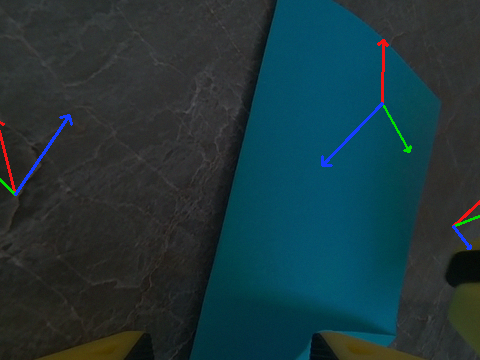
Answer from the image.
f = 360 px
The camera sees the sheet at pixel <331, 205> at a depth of 0.125 m.
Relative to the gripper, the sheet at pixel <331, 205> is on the right.
